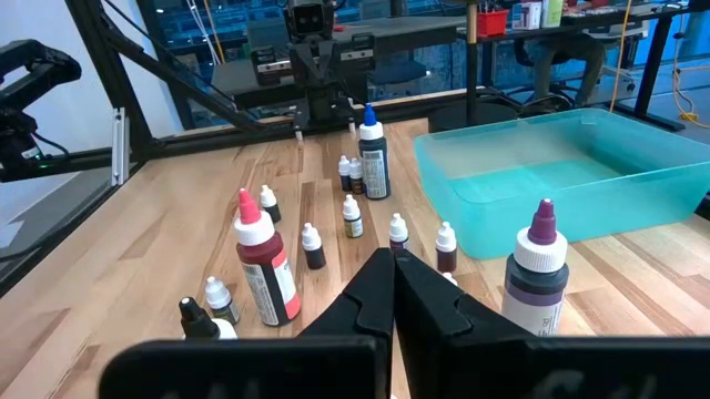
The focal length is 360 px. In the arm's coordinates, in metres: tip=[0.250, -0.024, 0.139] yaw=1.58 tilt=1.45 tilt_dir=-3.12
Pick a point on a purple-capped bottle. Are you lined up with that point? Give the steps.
Purple-capped bottle: at (536, 267)
Spot straight below the gripper: below the picture
Error right in the picture ≈ 0.081 m
Error up in the picture ≈ 0.074 m
Picture right, in the arm's axes = (cos(yaw), sin(yaw)) = (cos(1.58), sin(1.58)) = (-0.009, 1.000)
Picture up, in the arm's axes = (-sin(yaw), cos(yaw)) = (-1.000, -0.009)
Move = error right × picture right + error up × picture up = 0.081 × (-0.009, 1.000) + 0.074 × (-1.000, -0.009) = (-0.075, 0.080) m
Goal = tip + move = (0.250, -0.024) + (-0.075, 0.080) = (0.175, 0.056) m
Length of the move = √((-0.075)² + 0.080²) = 0.110 m
Lined up (within 0.02 m)? 0.110 ≥ 0.02, so no
